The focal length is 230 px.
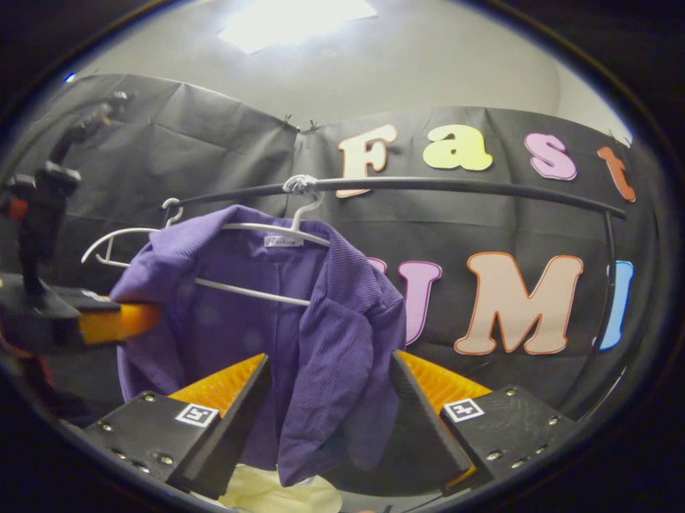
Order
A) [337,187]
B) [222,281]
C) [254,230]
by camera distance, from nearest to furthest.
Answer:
[222,281] < [254,230] < [337,187]

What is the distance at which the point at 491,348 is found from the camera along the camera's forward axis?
1.453 ft

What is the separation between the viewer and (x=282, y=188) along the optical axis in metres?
0.30

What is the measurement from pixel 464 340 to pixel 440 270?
0.22 metres

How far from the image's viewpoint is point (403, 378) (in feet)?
0.35

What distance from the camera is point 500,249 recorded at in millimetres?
485

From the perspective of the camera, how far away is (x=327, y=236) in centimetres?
29.1

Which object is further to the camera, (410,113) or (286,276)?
(410,113)

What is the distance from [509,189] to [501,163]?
53.5cm

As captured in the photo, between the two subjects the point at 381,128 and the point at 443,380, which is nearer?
the point at 443,380

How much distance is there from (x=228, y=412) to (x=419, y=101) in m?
1.25

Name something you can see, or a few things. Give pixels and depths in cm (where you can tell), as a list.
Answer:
- rail (440, 187): 24.0 cm
- purple jacket (326, 356)

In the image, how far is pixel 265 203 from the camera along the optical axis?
2.455 feet

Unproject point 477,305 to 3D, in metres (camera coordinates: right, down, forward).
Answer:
(0.340, 0.135, 0.485)

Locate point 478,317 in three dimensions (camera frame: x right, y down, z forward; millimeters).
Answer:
(346, 170, 478)

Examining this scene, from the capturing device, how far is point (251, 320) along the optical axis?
226mm

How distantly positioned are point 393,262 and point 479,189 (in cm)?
42.4

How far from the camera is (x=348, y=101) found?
2.994ft
